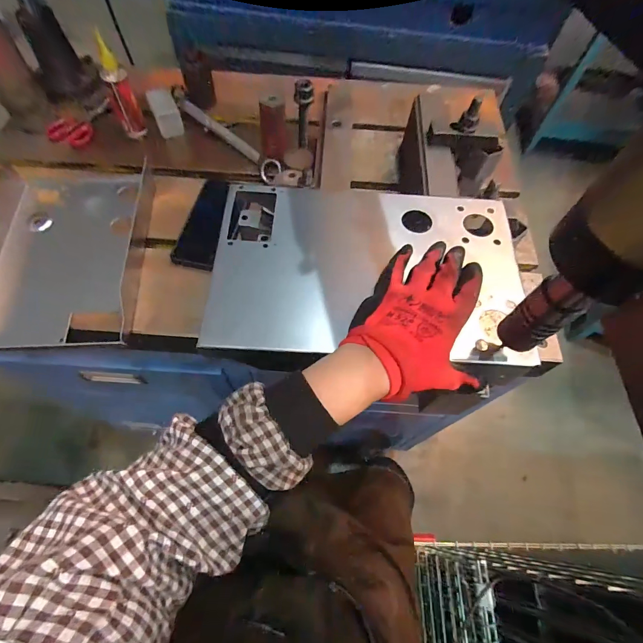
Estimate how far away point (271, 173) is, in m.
0.54
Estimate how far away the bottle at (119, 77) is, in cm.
54.9
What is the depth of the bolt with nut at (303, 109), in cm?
47.5
